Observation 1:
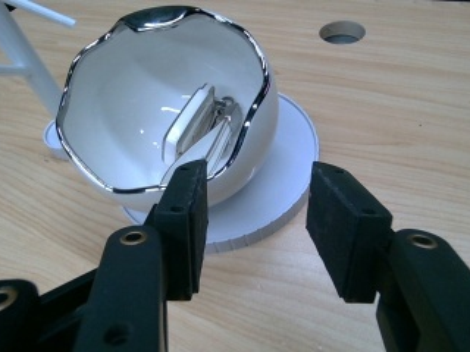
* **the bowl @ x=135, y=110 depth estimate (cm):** 24.6
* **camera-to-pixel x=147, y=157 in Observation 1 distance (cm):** 24.4
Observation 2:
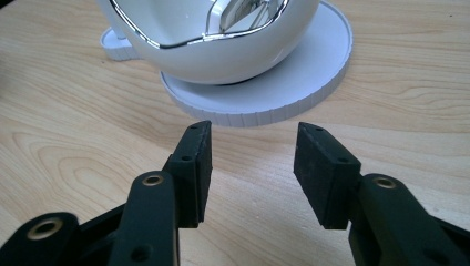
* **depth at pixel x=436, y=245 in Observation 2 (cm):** 4.8
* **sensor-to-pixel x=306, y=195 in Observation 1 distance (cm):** 22.9
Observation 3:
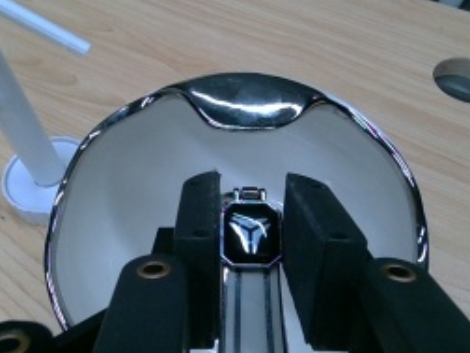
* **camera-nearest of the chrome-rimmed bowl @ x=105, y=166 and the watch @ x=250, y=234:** watch
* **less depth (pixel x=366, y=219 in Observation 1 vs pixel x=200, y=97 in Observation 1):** pixel x=366, y=219 in Observation 1
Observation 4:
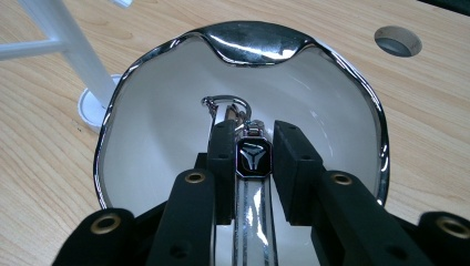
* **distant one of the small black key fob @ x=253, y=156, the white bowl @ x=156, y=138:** white bowl
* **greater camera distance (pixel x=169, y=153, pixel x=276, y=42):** pixel x=169, y=153
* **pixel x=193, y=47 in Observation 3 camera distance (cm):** 33.5
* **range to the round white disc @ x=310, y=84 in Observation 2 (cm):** 17.2
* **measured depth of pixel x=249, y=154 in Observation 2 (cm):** 16.5
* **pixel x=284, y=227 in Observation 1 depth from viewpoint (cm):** 22.5
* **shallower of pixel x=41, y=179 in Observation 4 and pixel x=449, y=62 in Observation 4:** pixel x=41, y=179 in Observation 4
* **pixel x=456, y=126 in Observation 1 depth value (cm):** 25.8
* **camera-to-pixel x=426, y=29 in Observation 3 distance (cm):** 34.6
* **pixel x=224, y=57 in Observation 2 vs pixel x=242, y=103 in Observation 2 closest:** pixel x=224, y=57 in Observation 2
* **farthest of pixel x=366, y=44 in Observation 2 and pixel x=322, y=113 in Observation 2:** pixel x=366, y=44 in Observation 2
